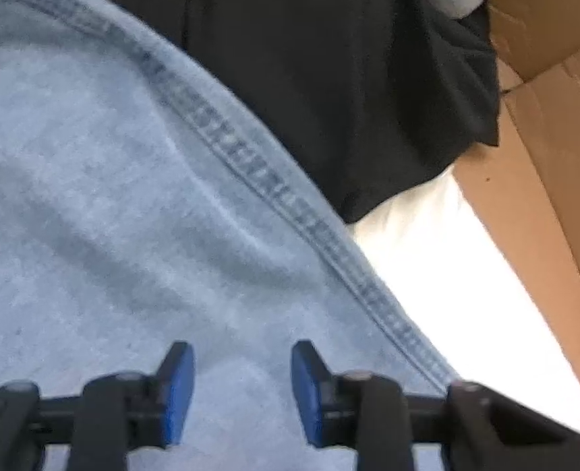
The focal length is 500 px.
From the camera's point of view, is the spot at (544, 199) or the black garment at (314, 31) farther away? the spot at (544, 199)
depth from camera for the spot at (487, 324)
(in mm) 298 millimetres
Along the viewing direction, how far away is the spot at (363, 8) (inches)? 7.0 inches
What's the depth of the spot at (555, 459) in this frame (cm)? 6.5 centimetres
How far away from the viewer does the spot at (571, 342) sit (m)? 0.379 metres
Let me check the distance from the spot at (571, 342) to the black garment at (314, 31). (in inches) 14.1 inches
